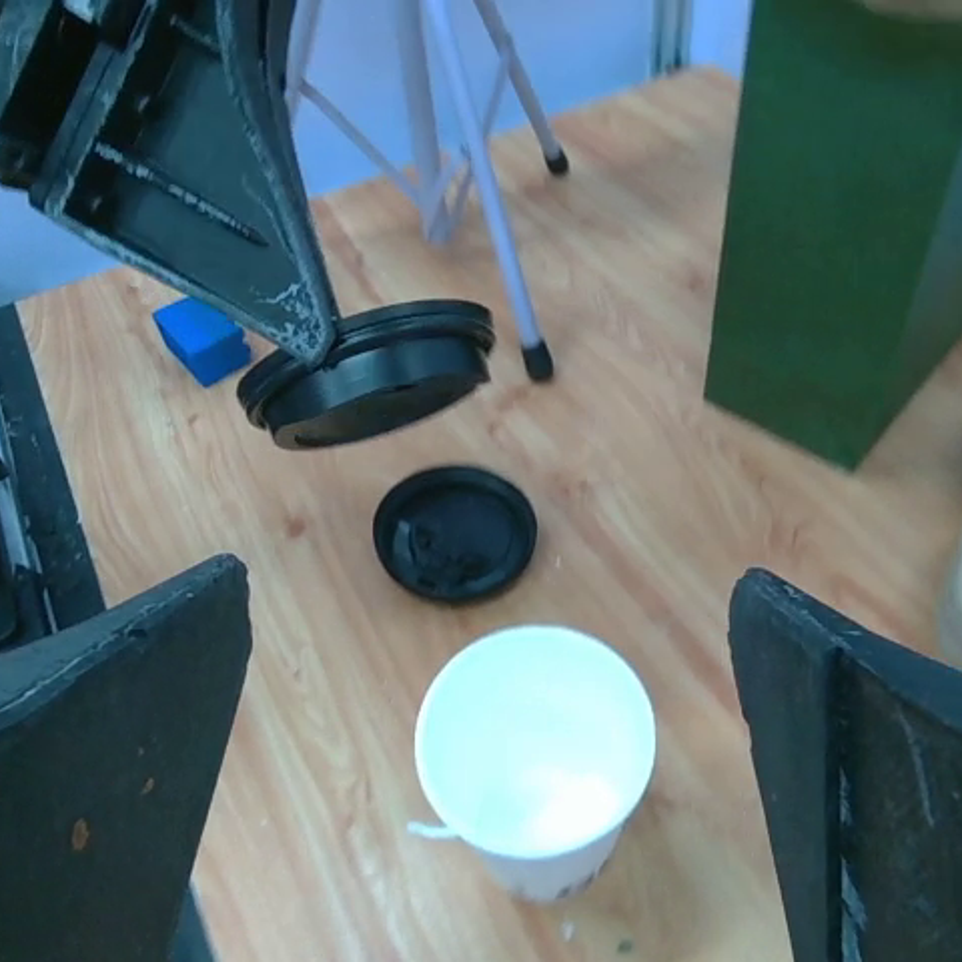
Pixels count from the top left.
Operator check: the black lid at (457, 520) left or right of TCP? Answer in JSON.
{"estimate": "left"}

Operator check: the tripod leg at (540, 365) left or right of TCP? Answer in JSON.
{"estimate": "right"}

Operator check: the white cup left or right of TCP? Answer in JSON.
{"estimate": "right"}

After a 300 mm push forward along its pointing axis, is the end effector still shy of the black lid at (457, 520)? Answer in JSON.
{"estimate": false}

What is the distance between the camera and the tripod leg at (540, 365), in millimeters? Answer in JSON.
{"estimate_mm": 585}

